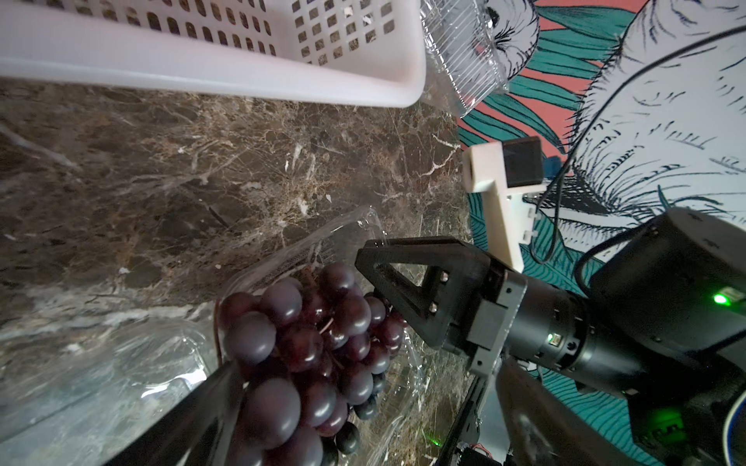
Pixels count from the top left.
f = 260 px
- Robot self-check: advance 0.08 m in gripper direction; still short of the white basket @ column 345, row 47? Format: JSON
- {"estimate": true}
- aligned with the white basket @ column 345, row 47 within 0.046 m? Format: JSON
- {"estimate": false}
